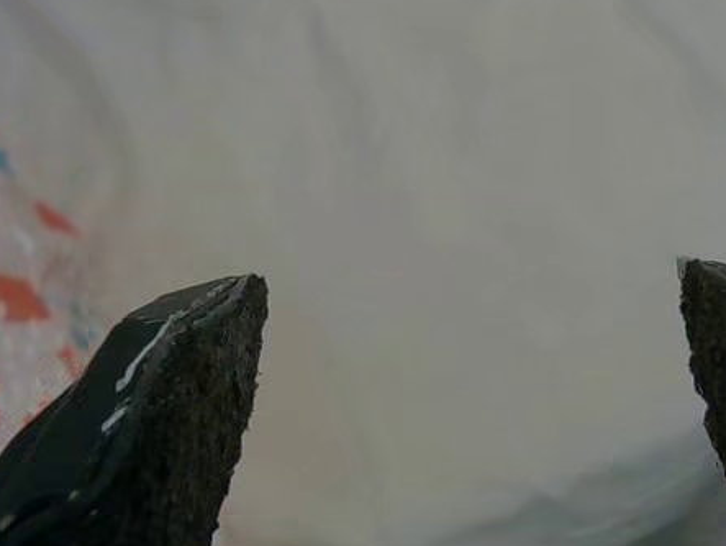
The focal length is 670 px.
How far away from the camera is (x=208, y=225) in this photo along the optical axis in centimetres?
44.3

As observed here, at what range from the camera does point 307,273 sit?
0.419 m

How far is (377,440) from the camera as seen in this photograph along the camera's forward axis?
0.368m

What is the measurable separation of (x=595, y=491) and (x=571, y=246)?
14.4cm

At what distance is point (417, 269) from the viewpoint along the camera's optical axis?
1.360 ft

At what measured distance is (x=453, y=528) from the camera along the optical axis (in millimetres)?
352

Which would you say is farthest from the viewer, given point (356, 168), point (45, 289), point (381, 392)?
point (356, 168)

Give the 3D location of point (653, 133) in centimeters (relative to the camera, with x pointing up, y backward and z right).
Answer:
(9.7, -45.3, 20.3)

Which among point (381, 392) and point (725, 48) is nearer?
point (381, 392)

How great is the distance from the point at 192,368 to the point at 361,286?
0.333 metres

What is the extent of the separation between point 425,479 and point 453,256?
0.135m

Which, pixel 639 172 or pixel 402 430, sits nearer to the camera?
pixel 402 430

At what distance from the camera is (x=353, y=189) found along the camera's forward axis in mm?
449

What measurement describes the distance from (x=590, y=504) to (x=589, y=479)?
1.5 centimetres

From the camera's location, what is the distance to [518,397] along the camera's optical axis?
37.2 centimetres

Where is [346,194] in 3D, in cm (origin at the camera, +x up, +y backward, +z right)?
(5.2, -44.8, -1.2)

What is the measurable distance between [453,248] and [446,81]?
0.485 ft

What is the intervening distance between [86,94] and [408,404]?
0.345 meters

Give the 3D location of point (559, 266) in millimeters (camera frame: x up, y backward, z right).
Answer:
(3, -408, 121)

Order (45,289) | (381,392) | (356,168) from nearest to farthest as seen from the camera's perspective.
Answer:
(45,289) < (381,392) < (356,168)

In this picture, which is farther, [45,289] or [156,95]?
[156,95]

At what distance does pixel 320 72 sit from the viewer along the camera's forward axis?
507mm

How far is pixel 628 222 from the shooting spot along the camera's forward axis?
1.373 ft
